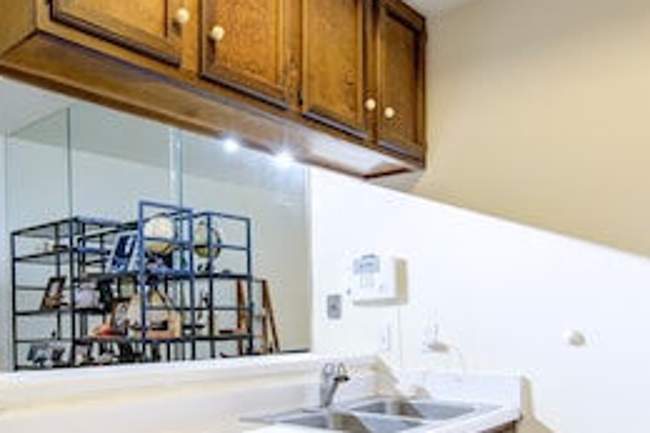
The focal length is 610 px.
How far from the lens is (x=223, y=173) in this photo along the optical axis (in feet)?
16.4

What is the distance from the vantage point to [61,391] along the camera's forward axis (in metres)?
1.49

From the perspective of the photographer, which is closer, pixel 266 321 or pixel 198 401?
pixel 198 401

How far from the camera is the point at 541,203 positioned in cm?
244

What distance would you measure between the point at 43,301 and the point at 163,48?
3742 mm

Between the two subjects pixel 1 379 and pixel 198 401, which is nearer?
pixel 1 379

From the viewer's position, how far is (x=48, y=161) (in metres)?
5.29

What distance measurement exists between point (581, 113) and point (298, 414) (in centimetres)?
148

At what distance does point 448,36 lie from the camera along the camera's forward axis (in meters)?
2.75

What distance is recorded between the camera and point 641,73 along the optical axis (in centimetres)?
232

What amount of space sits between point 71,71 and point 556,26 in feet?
5.84

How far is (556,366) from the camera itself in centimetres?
232

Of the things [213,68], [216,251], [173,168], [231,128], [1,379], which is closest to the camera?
[1,379]

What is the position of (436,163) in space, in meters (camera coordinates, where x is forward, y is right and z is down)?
(2.69, 0.44, -0.19)

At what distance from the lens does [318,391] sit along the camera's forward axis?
2323 mm

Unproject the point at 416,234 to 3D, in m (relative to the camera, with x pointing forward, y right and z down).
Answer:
(2.70, 0.37, 0.10)

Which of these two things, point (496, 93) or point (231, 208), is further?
point (231, 208)

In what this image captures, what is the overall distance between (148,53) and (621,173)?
1.65 metres

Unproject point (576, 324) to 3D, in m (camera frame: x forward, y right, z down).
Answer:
(2.30, 0.90, 0.41)

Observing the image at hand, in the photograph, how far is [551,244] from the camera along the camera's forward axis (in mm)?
2391

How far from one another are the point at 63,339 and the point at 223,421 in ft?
9.96

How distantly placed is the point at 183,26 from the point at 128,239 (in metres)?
2.15

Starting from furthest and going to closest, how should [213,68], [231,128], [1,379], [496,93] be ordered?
[496,93], [231,128], [213,68], [1,379]
